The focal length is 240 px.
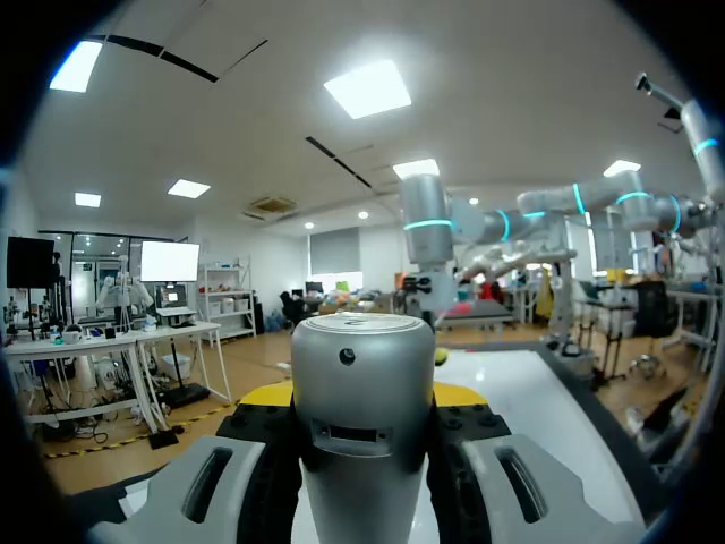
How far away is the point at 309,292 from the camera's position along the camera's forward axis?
6161mm

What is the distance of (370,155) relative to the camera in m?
2.81

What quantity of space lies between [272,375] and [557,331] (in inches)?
123.55

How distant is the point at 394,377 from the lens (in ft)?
0.23

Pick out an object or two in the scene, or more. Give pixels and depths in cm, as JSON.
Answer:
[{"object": "silver cylindrical probe", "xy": [363, 407], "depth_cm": 6.7}]

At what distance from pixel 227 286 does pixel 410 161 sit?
168.68 inches

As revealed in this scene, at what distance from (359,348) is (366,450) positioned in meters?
0.04

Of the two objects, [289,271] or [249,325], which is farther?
[289,271]

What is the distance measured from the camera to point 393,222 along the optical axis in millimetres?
5502

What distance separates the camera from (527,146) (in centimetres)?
224.2

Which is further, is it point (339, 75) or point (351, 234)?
point (351, 234)

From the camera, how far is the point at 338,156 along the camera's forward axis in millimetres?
2774

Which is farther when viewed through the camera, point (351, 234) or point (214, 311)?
point (351, 234)

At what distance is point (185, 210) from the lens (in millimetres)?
3534

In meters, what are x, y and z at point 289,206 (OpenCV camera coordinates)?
(-1.525, -1.426, 4.346)

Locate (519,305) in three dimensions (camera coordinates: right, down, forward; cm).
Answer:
(304.6, 50.8, 413.1)

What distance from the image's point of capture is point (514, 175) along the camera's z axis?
3.11 m

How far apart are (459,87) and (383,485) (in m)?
2.42
